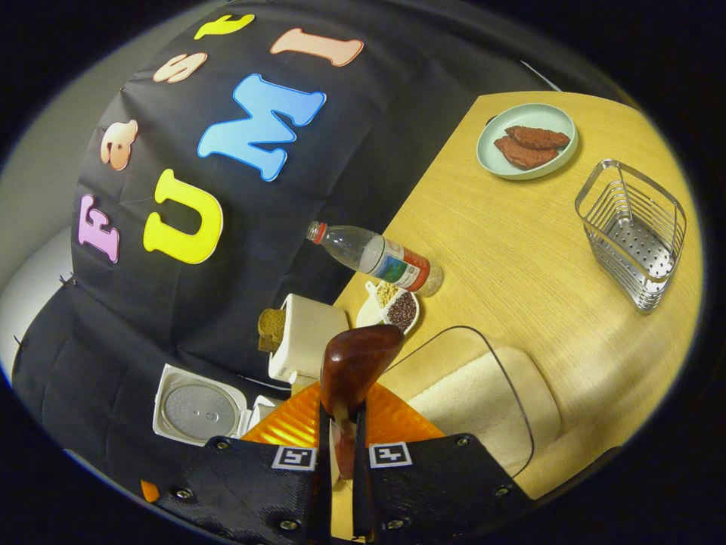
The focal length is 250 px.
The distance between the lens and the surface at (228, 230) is six hundred eighty-two millimetres.
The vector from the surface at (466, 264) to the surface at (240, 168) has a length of six hundred seventy millimetres.
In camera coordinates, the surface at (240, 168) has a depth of five hundred ninety-three millimetres.
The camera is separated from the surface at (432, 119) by five hundred sixty-five millimetres.
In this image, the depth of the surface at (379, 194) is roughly six hundred ninety-eight millimetres.
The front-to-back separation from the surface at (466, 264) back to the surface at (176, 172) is one hundred eighty-two millimetres.
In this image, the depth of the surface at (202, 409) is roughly three hundred ninety-seven millimetres.
